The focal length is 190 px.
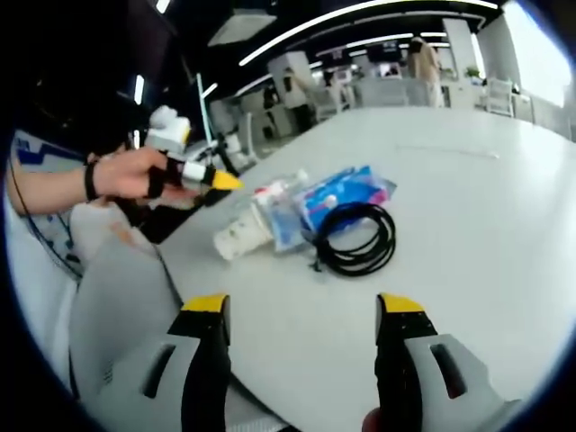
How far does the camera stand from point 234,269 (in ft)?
0.92

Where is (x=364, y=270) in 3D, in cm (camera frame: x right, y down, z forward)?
(7.7, 6.7, 19.9)

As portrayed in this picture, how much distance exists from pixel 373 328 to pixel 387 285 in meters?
0.05

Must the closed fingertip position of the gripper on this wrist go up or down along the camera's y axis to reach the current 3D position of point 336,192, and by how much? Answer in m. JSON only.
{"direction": "up", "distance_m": 0.085}

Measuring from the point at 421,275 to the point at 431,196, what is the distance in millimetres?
151

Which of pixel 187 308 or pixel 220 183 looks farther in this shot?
pixel 220 183

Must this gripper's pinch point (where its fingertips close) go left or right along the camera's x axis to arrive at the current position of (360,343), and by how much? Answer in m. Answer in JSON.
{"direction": "right", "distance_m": 0.048}

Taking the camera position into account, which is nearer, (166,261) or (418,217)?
(418,217)

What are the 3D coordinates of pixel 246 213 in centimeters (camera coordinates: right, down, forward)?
(-7.4, 0.4, 27.7)

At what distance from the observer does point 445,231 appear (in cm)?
19.4

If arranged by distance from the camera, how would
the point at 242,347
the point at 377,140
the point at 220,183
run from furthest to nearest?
the point at 377,140 → the point at 220,183 → the point at 242,347

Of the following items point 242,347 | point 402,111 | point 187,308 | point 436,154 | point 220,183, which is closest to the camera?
point 187,308

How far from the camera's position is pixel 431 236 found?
200 millimetres

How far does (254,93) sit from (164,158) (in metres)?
4.08

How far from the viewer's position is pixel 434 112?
2.016 ft

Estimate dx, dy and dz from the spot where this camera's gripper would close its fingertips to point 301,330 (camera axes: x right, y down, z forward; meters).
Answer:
(-0.006, 0.069, 0.044)

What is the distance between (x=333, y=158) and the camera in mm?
487

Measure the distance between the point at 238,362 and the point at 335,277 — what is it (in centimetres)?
15.1

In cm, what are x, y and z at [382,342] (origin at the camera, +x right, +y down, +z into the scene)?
(4.4, 6.7, 7.3)

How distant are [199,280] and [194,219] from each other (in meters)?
0.26

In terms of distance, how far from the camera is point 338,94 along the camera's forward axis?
2551mm

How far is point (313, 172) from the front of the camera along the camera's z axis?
45.5 cm

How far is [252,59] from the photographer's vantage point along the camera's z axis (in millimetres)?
3007

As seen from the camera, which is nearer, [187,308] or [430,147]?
[187,308]

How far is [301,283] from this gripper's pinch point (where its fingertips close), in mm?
99

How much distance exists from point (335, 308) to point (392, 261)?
8.6 centimetres

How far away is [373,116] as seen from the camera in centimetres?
76.4
